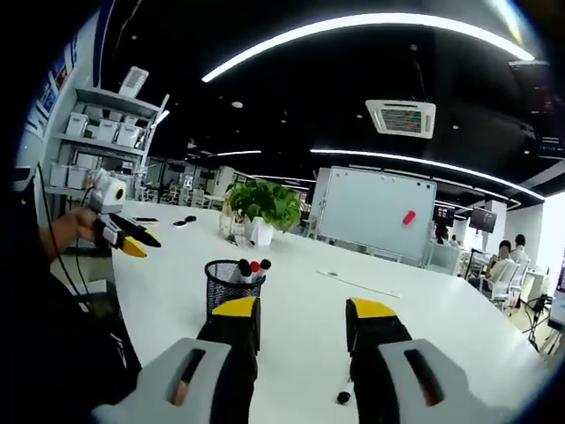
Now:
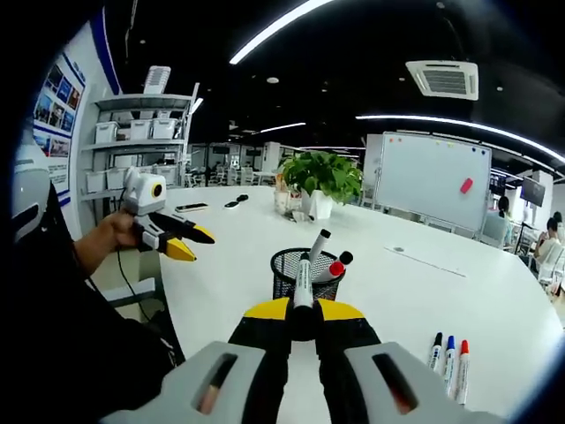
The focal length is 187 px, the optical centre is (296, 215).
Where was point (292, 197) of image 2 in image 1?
[236, 222]
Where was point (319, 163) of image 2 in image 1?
[263, 192]
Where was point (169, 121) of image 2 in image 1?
[134, 129]
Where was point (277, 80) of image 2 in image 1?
[241, 105]
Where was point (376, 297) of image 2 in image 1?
[303, 311]
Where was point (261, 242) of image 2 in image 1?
[203, 259]
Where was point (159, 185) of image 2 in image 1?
[121, 190]
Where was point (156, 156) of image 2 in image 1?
[115, 163]
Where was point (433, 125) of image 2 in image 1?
[384, 162]
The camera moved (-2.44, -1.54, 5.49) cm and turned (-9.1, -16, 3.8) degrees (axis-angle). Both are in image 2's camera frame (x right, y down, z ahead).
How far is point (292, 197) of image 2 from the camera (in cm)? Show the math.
In image 1: (236, 222)
Lens distortion: small
Corrected for the turn = (236, 222) rotated by (9.1, 16, -3.8) degrees = (290, 195)
Shift in x = 290 − 292 = -2 px, too small to triangulate
Depth ≈ 90.5 cm
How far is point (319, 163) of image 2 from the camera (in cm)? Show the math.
In image 1: (263, 192)
Lens distortion: small
Corrected for the turn = (263, 192) rotated by (9.1, 16, -3.8) degrees = (313, 162)
Shift in x = 313 − 319 = -6 px, too small to triangulate
Depth ≈ 72.1 cm
